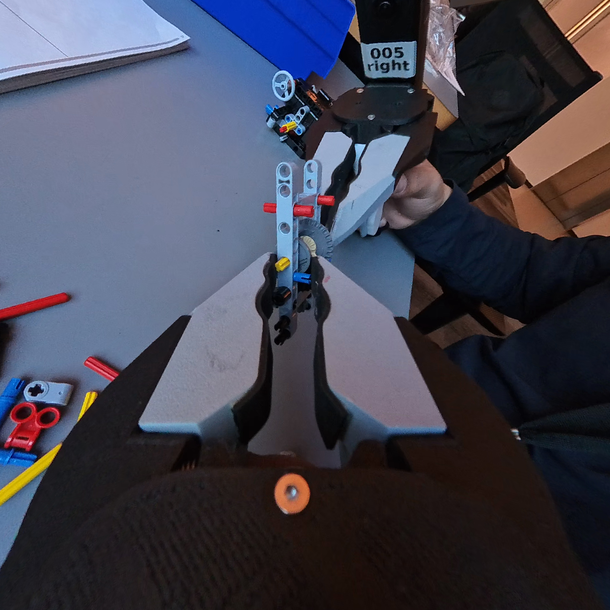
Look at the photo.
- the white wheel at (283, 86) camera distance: 26.2 centimetres
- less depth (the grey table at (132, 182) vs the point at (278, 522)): The point at (278, 522)
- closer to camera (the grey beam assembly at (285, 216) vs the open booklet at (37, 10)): The grey beam assembly
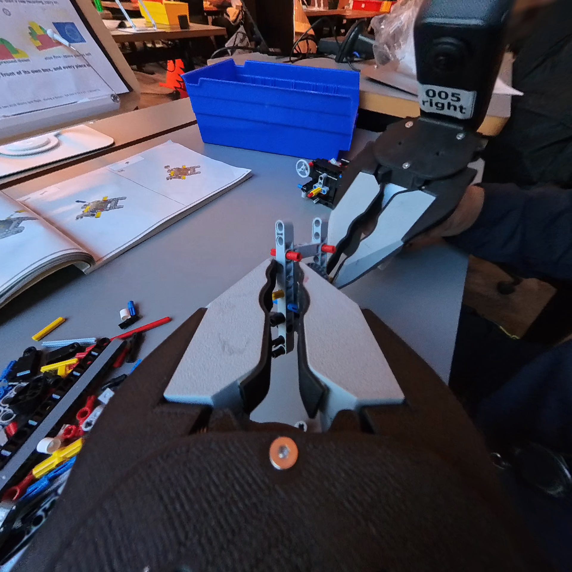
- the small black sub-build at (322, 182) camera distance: 32.7 centimetres
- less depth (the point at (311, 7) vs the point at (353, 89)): The point at (353, 89)
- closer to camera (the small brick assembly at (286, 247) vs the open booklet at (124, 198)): The small brick assembly
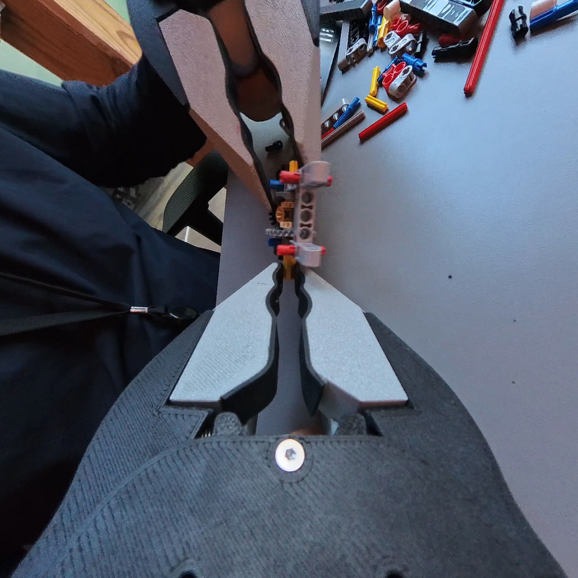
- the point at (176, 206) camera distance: 44.2 centimetres
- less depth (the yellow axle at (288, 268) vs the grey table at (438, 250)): The grey table
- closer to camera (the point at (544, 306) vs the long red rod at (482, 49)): The point at (544, 306)
